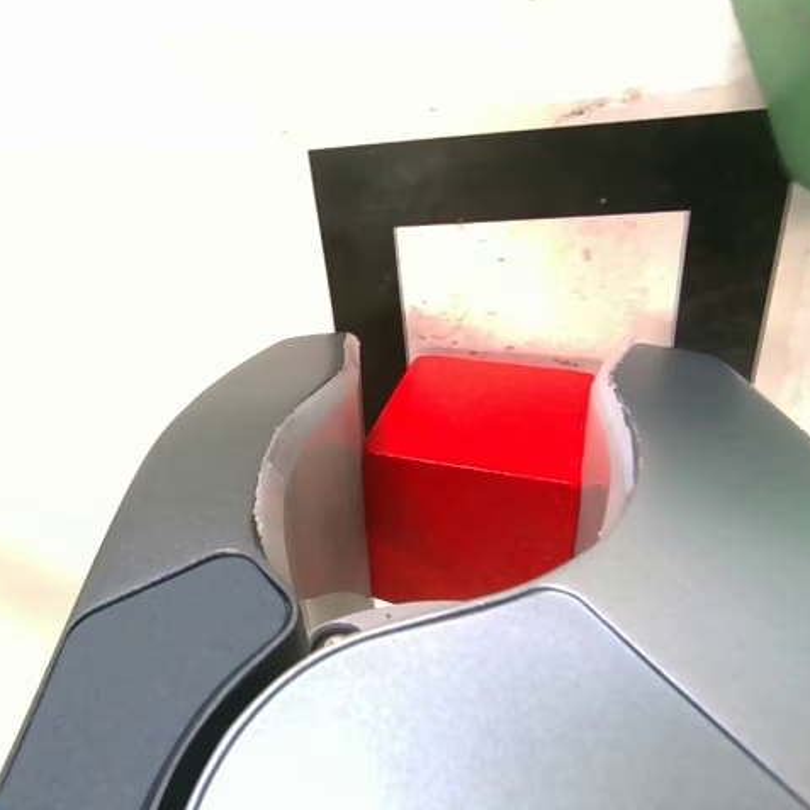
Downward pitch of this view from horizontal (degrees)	57°
